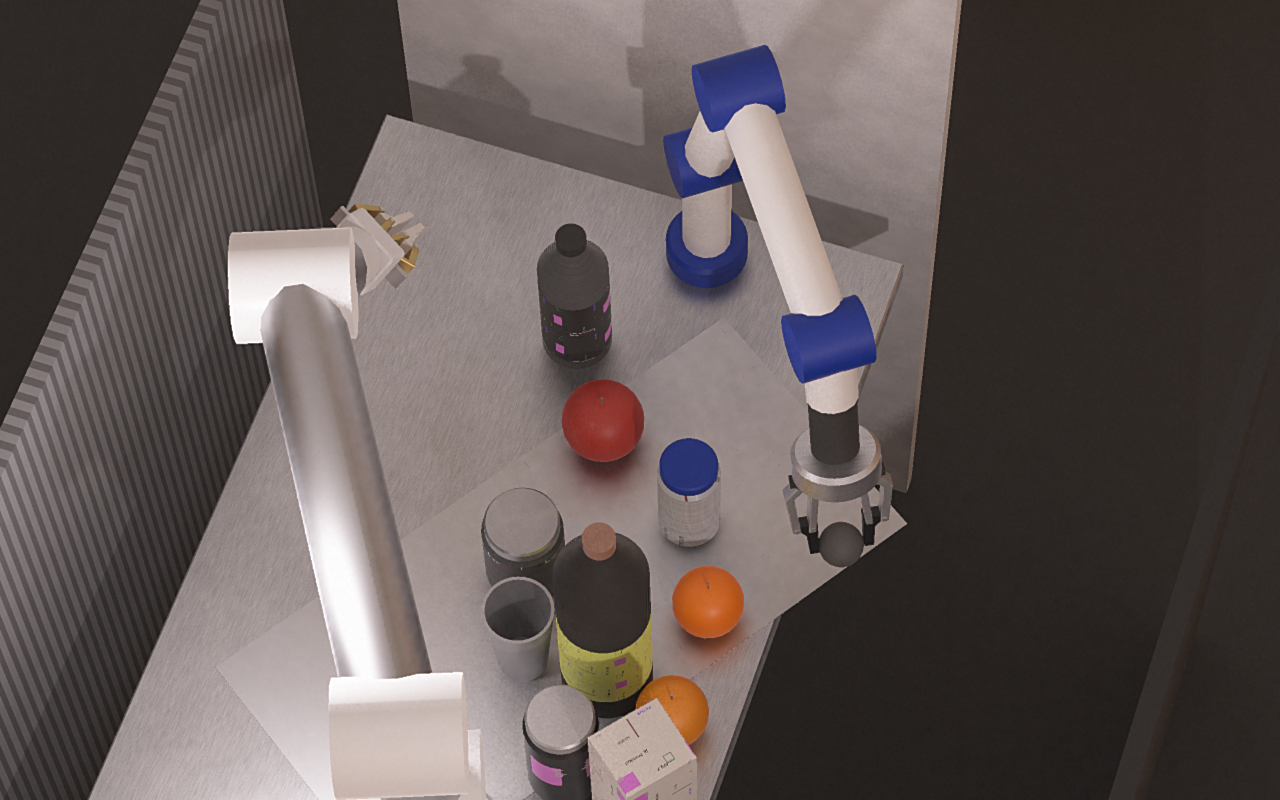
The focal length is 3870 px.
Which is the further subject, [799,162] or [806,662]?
[806,662]

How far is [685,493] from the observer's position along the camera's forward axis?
3.653m

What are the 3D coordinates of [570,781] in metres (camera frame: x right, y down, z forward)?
(-0.064, 0.353, 3.581)

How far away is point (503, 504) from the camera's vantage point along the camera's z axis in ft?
12.024

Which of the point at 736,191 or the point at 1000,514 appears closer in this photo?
the point at 736,191

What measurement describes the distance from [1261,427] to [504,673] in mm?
1247

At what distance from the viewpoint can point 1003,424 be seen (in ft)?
15.012

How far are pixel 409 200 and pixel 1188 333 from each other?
1.130 m

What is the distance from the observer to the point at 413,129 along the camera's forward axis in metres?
3.982

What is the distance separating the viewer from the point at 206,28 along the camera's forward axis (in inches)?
144.62

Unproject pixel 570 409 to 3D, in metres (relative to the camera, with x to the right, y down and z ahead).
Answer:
(-0.068, 0.009, 3.759)

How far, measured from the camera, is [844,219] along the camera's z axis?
4026 mm

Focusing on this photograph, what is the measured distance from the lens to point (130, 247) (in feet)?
11.917

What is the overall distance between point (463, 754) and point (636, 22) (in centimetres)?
97.3

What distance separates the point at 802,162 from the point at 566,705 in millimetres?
708

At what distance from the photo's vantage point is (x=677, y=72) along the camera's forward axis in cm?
388.1

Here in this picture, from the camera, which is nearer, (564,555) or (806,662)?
(564,555)
